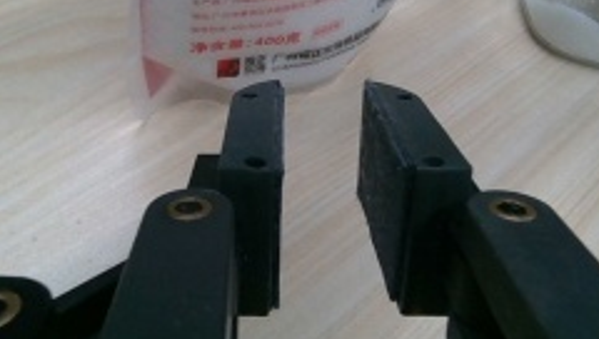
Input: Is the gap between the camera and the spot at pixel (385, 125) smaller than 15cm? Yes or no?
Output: yes
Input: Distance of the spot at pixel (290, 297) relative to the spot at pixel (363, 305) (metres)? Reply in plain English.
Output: The vector from the spot at pixel (363, 305) to the spot at pixel (290, 297) has a length of 0.023m.
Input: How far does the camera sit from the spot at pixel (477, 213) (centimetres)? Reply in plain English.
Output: In this image, the depth of the spot at pixel (477, 213) is roughly 7.6cm.
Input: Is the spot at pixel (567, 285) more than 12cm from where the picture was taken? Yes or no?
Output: no
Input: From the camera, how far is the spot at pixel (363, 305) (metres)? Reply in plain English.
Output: The spot at pixel (363, 305) has a depth from the camera of 0.177m.
